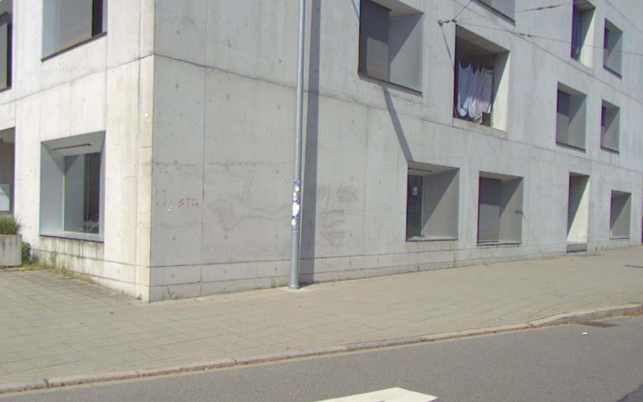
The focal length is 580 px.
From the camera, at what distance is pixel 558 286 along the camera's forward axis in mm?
13446

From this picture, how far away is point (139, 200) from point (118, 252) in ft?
3.59

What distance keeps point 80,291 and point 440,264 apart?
985 centimetres

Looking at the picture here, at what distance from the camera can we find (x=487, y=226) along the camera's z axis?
17879mm

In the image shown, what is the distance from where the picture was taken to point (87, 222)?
12.8 meters

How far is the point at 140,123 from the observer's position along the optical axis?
361 inches

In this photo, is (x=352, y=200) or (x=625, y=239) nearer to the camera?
(x=352, y=200)

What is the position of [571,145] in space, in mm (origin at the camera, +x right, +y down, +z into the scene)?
(9119, -1969, 23568)

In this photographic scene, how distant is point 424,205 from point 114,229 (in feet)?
30.5

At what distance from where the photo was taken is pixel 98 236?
10461 mm

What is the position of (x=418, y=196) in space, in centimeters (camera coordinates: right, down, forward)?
(278, -11, 1785)

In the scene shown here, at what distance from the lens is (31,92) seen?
11851 millimetres

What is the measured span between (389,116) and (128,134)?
679 centimetres

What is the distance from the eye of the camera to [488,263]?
18182 millimetres

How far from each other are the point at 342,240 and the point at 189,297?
4.31 meters

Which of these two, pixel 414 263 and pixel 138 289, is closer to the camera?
pixel 138 289

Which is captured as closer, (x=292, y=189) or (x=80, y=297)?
(x=80, y=297)

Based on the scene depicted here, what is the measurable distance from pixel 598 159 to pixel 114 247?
22.2m

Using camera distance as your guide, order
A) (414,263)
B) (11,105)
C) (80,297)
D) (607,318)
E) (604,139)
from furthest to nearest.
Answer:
(604,139) > (414,263) > (11,105) > (607,318) > (80,297)

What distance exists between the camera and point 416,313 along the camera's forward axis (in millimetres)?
9660

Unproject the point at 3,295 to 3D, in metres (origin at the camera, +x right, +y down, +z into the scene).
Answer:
(-4.90, 1.40, 8.24)

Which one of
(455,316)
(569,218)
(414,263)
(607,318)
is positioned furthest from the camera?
(569,218)

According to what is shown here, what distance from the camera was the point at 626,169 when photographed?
95.7 ft
